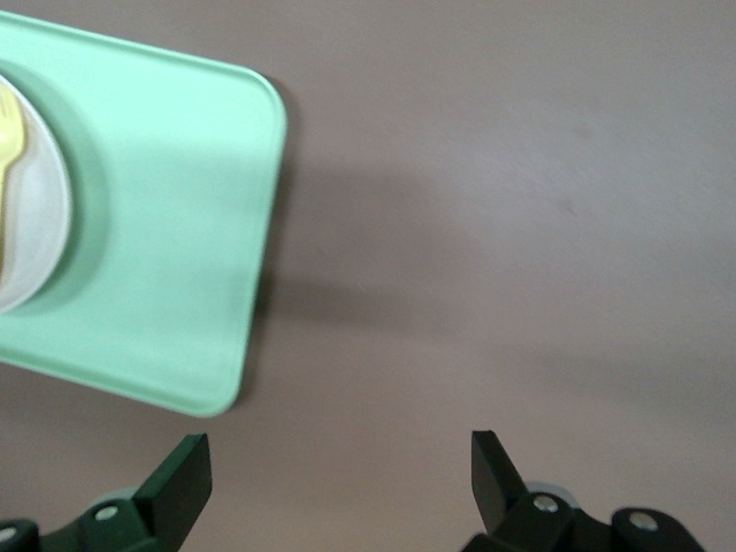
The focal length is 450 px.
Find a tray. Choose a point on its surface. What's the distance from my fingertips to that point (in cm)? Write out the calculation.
Where the fingertips would meet: at (341, 439), depth ≈ 16.4 cm
Tray: at (162, 230), depth ≈ 33.6 cm
Forward = object depth - fingertip depth = 33.6 - 16.4 = 17.2 cm
Right of the fingertips ≈ -14.7 cm
Down from the fingertips ≈ -9.6 cm
Straight-line distance = √(forward² + right² + down²) = √(17.2² + (-14.7)² + (-9.6)²) = 24.6 cm
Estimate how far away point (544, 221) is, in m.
0.307
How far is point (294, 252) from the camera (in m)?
0.332
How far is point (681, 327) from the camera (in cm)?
31.1
